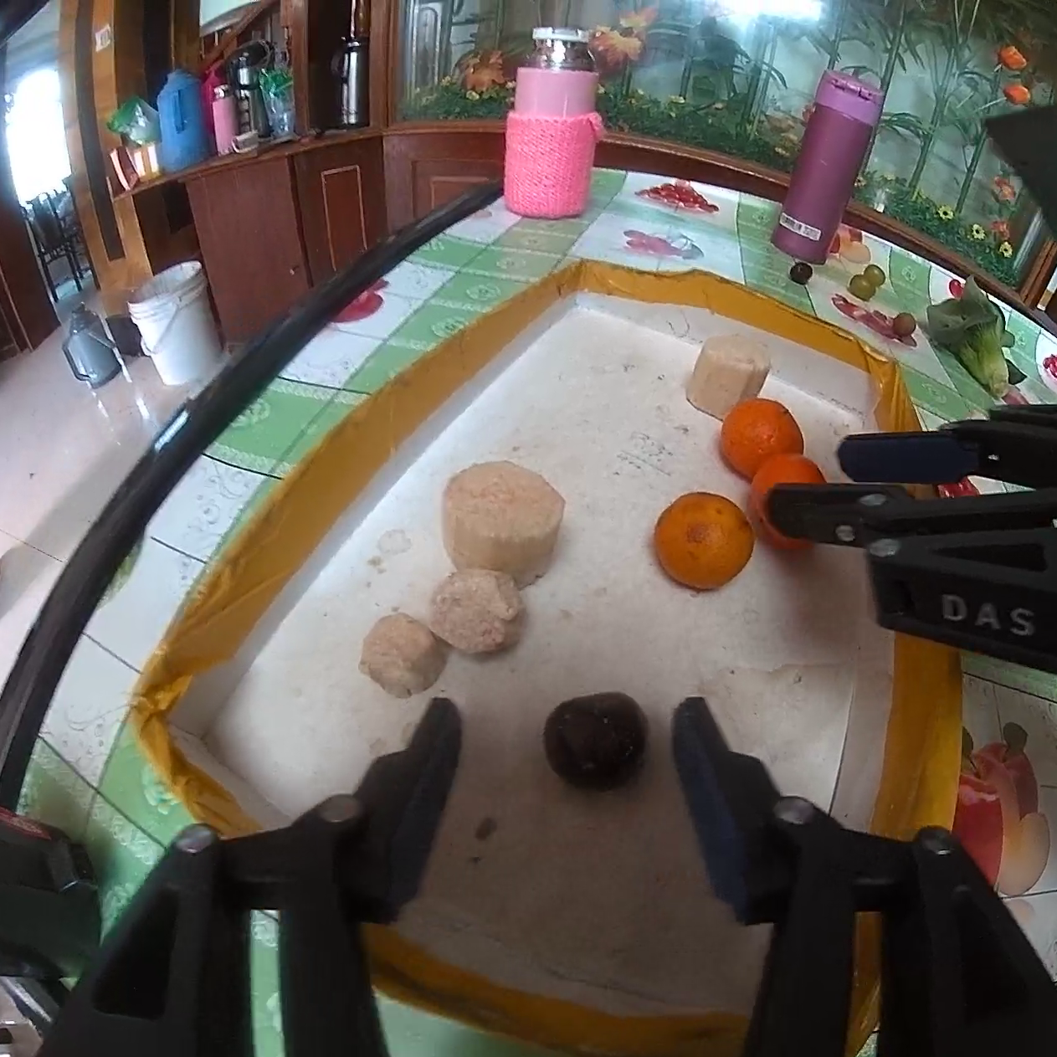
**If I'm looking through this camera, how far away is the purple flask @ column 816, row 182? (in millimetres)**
I'd estimate 340mm.

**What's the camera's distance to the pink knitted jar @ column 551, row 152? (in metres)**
It's roughly 0.317m from the lens.

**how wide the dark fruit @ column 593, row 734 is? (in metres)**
Around 0.025m, I'd say.

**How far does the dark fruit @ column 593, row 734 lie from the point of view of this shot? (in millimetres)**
120mm or so.

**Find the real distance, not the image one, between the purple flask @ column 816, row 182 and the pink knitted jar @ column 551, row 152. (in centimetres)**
The distance is about 25.4cm.

